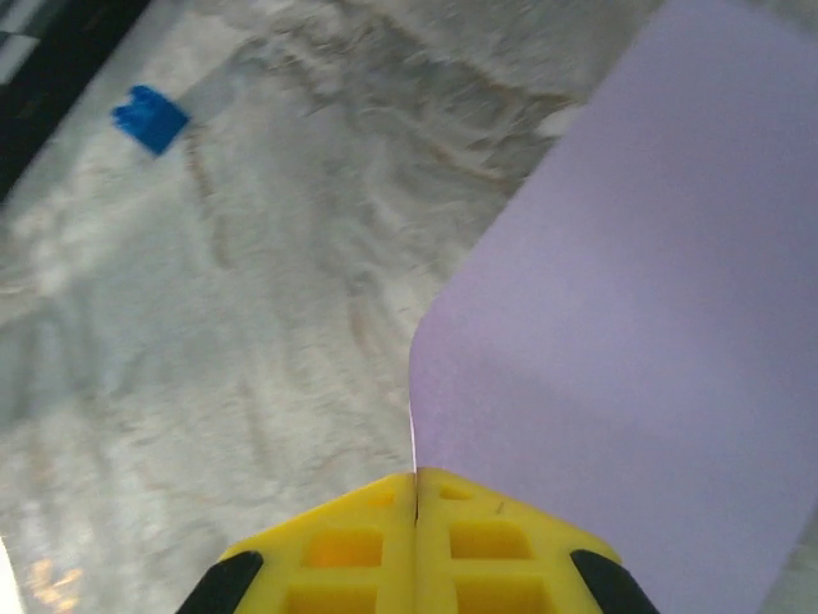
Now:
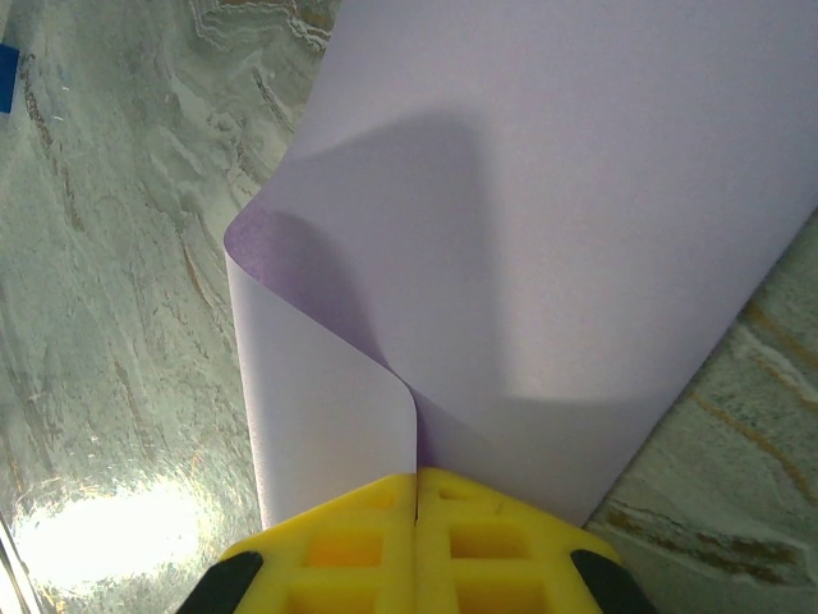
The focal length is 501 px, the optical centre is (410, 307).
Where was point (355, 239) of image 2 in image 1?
[525, 337]
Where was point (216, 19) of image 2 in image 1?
[425, 172]
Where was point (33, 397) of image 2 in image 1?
[98, 395]
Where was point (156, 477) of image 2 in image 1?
[263, 481]
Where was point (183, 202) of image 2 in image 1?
[360, 276]
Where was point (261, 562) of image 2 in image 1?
on the gripper
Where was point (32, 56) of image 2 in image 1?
[207, 128]
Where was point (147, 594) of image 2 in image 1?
hidden
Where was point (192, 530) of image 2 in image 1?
hidden
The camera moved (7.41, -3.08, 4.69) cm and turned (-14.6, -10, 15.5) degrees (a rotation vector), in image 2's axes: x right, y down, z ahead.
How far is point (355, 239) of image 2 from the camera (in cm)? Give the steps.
Same point in image 1: (525, 337)
Lens distortion: small
Without the rotation = (525, 337) rotated by (14.6, 10, -15.5) degrees = (612, 160)
Parallax in x = 612 − 355 = 257 px
Pixels from centre = 612 − 410 = 202 px
Depth = (focal length × move right − pixels from centre × move ahead) ÷ parallax = (501 × 7.41 − 202 × 4.69) ÷ 257 = (3712.41 − 947.38) ÷ 257 = 2765.03 ÷ 257 = 10.8 cm
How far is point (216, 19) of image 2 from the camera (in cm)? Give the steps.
Same point in image 1: (425, 172)
Lens distortion: small
Without the rotation = (425, 172) rotated by (14.6, 10, -15.5) degrees = (459, 8)
Parallax in x = 459 − 216 = 243 px
Pixels from centre = 459 − 410 = 49 px
Depth = (focal length × move right − pixels from centre × move ahead) ÷ parallax = (501 × 7.41 − 49 × 4.69) ÷ 243 = (3712.41 − 229.81) ÷ 243 = 3482.6 ÷ 243 = 14.3 cm
